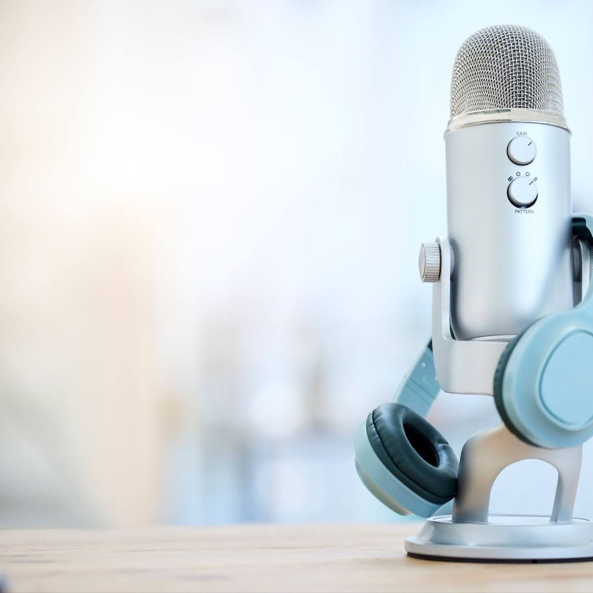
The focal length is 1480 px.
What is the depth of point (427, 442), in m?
0.89
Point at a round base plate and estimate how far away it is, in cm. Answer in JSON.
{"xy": [511, 540], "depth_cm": 81.7}
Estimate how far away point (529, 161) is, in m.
0.85
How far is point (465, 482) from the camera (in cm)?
84.9
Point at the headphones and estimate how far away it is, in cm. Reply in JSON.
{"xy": [526, 388], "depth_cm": 78.0}
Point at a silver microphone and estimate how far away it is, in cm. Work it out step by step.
Position in the image: (506, 186)
Edge pixels: (506, 25), (508, 336)
Size in the image = √((508 - 506)² + (336 - 25)²) = 311 px
Actual size ≈ 17.9 cm
Depth = focal length × actual size / size in the image = 1480 × 17.9 / 311 = 85.2 cm
